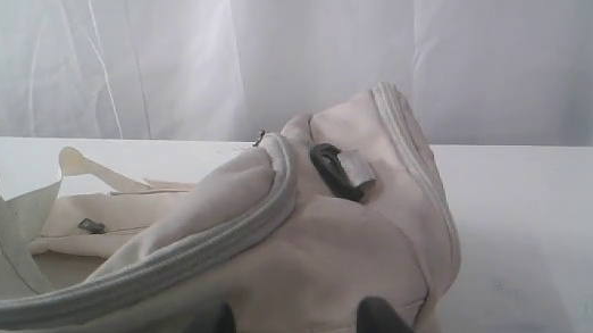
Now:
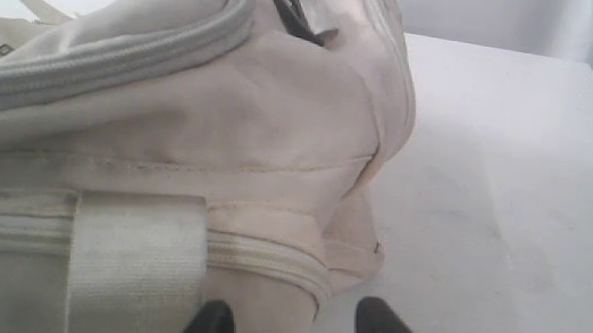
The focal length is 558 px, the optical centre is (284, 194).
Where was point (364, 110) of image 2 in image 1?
[408, 259]
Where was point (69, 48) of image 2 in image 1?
[148, 255]
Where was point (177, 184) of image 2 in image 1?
out of view
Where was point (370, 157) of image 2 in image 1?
[422, 301]
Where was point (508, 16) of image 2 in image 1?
[546, 114]
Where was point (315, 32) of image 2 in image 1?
[354, 185]
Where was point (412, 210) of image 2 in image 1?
[483, 328]
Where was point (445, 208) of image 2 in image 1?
[517, 321]
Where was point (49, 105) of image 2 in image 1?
[134, 305]
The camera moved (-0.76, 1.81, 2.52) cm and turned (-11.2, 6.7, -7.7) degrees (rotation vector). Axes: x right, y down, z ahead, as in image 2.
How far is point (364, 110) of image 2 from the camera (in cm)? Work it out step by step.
Same point in image 1: (408, 259)
Lens distortion: small
Without the rotation = (408, 259) rotated by (11.2, -6.7, 7.7) degrees = (338, 161)
Parallax in y = 161 - 110 = 51 px
Pixels from centre = 161 - 194 = -33 px
Depth = (focal length · move down - pixels from centre · move ahead) / parallax = (558 · 1.81 - (-33) · 2.52) / 51 = (1009.98 - (-83.16)) / 51 = 1093.14 / 51 = 21.4 cm
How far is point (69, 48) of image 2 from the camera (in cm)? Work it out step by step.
Same point in image 1: (148, 255)
Lens distortion: small
Without the rotation = (148, 255) rotated by (11.2, -6.7, 7.7) degrees = (76, 122)
Parallax in y = 122 - 48 = 74 px
Pixels from centre = 122 - 194 = -72 px
Depth = (focal length · move down - pixels from centre · move ahead) / parallax = (558 · 1.81 - (-72) · 2.52) / 74 = (1009.98 - (-181.44)) / 74 = 1191.42 / 74 = 16.1 cm
